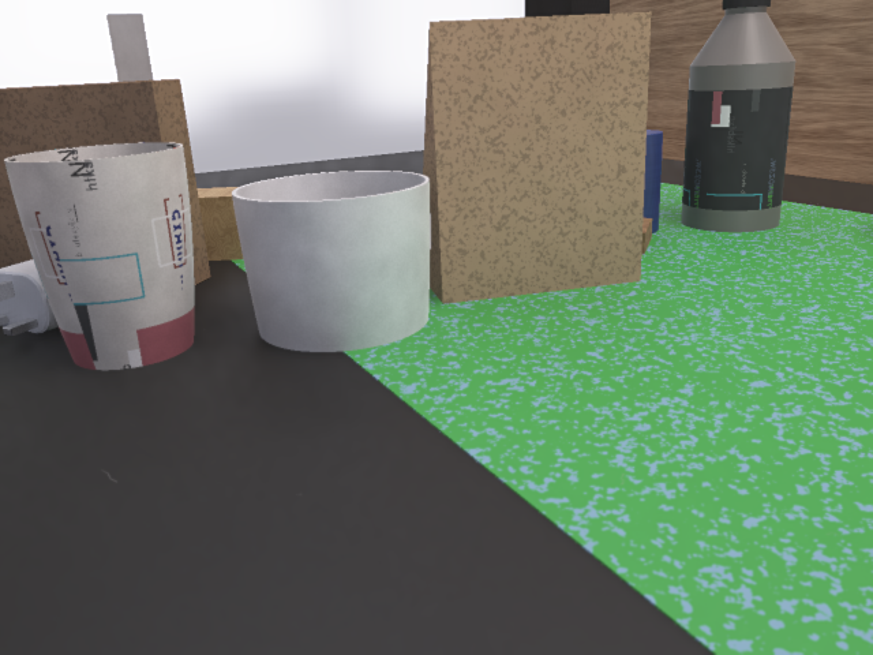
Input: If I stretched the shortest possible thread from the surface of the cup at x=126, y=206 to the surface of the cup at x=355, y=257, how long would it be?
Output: 19mm
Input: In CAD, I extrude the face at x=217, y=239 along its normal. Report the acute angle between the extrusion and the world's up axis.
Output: 90°
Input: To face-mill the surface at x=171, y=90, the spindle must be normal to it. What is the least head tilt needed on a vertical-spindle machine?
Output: 90°
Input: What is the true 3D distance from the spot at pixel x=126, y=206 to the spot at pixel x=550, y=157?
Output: 204mm
